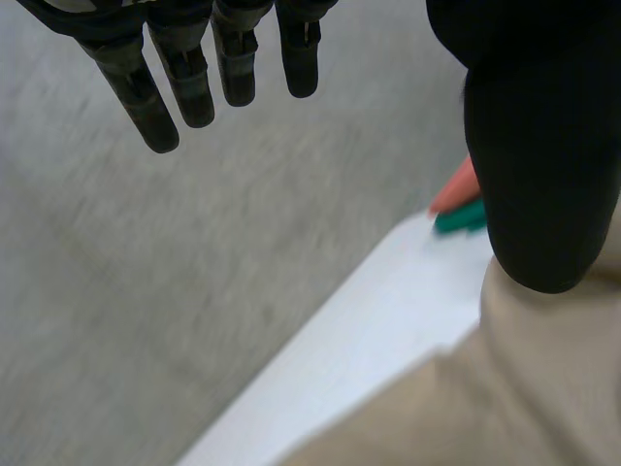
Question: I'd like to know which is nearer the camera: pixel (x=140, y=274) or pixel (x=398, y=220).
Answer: pixel (x=140, y=274)

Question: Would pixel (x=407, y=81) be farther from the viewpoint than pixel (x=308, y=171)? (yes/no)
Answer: yes

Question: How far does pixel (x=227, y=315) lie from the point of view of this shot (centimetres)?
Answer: 70.5 cm

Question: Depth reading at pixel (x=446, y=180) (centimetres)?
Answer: 116.0 cm

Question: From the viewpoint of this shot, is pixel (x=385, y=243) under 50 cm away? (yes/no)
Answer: no

